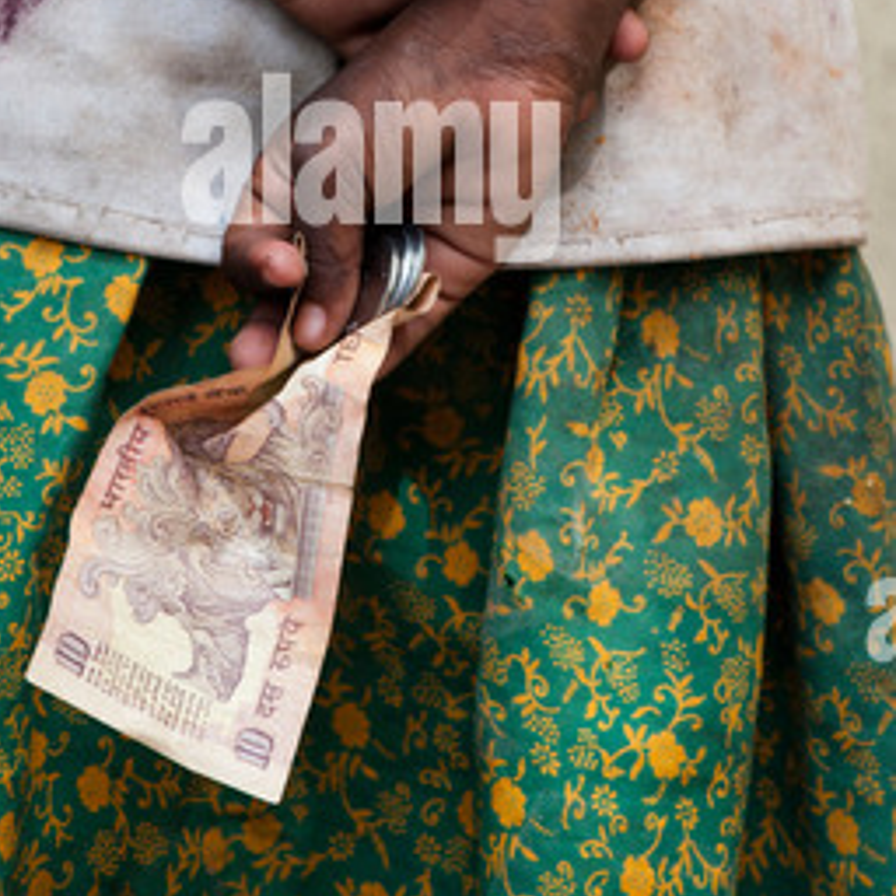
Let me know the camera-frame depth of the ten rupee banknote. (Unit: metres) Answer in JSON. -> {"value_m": 0.596}
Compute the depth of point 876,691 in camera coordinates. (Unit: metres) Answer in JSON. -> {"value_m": 0.633}
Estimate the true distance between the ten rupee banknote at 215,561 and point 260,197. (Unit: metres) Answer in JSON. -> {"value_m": 0.081}
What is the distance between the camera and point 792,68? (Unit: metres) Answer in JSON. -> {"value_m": 0.636}
